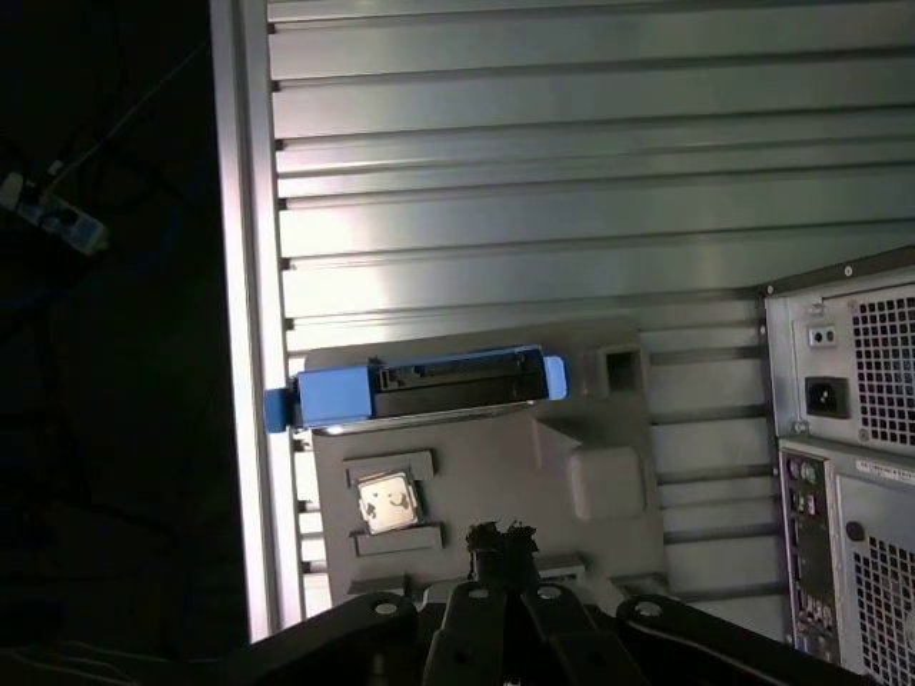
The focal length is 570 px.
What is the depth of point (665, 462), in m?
0.371
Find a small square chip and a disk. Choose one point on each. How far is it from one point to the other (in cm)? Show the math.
Small square chip: at (386, 499), depth: about 34.6 cm
Disk: at (415, 389), depth: about 21.5 cm
Offset across the image: about 8.1 cm
Depth offset = 34.6 - 21.5 = 13.1 cm
Distance = sqrt(offset across the image^2 + depth offset^2) = sqrt(8.1^2 + 13.1^2) = 15.4 cm
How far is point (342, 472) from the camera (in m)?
0.347
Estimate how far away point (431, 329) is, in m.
0.369
